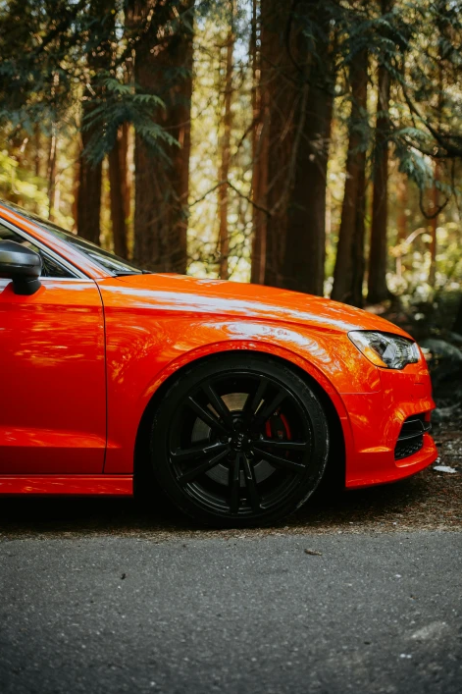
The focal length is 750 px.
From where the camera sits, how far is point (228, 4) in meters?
7.36

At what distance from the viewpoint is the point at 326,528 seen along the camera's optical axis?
3870 mm

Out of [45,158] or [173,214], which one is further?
[45,158]

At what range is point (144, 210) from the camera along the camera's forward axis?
33.3ft

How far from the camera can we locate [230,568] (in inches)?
129

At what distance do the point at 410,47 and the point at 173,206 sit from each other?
3.50 metres

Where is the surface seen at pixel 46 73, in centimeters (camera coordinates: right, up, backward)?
(-181, 269, -737)

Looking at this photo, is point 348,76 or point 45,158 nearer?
point 348,76

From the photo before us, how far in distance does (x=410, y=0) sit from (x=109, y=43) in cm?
304

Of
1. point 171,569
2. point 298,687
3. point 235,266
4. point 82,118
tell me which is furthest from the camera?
point 235,266

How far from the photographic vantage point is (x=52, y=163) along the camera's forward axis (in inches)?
442

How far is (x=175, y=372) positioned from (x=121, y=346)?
0.30 meters

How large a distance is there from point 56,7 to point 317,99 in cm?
317

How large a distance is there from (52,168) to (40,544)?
28.4 feet

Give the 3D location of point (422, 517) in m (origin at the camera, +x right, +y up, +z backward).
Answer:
(1.03, -0.92, -4.06)

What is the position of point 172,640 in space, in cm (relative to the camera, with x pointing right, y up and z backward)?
(-20, -102, -263)

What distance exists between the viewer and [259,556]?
3.42 meters

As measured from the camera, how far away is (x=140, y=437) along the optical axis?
387cm

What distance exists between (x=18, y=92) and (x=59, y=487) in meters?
5.24

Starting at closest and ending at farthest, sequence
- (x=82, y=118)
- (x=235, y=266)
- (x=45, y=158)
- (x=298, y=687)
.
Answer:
(x=298, y=687) → (x=82, y=118) → (x=235, y=266) → (x=45, y=158)

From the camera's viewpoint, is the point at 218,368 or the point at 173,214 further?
the point at 173,214

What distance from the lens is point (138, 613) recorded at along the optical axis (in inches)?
112

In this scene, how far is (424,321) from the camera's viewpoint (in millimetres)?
13432
